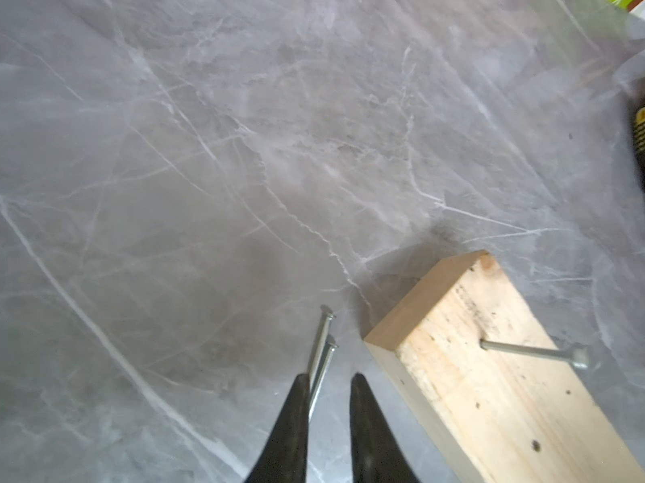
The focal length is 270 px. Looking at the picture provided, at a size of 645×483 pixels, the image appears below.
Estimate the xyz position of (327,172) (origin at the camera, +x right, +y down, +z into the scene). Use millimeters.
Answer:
(4, -43, 179)

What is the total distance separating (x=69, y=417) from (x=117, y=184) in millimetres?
104

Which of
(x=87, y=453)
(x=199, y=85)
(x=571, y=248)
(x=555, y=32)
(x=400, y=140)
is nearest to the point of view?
(x=87, y=453)

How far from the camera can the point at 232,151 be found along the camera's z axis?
16.6 cm

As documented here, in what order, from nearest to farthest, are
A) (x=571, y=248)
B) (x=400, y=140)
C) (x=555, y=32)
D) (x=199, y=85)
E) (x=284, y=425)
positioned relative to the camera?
(x=284, y=425), (x=199, y=85), (x=400, y=140), (x=571, y=248), (x=555, y=32)

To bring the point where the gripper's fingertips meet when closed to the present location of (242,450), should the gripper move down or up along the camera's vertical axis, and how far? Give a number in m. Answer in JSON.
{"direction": "down", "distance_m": 0.048}

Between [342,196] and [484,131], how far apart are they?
0.471ft

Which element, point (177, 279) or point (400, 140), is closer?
point (177, 279)

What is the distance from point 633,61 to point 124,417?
1.849ft

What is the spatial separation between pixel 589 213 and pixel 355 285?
0.764 feet

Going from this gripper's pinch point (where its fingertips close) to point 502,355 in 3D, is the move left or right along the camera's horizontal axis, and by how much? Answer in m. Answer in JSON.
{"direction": "right", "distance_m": 0.091}

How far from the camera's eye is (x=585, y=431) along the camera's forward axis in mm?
143

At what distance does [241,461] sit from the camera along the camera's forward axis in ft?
0.446

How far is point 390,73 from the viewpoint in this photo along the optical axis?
0.210m

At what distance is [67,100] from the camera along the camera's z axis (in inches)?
5.84

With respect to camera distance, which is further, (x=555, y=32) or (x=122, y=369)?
(x=555, y=32)

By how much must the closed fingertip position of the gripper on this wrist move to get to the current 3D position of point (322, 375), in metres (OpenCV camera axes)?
(-0.002, 0.021, 0.057)

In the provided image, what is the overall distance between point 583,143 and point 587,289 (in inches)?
5.29

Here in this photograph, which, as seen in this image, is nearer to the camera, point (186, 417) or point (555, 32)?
point (186, 417)

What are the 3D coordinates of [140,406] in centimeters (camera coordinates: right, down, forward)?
(-8.5, 7.3, 13.1)

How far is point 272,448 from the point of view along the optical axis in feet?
0.213

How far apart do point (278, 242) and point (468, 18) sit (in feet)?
0.877

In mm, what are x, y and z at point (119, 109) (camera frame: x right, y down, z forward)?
(-114, -69, 154)

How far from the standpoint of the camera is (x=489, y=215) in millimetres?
207

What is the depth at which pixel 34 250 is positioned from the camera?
0.132m

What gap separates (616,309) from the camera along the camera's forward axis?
22.1cm

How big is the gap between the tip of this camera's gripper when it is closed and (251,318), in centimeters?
6.9
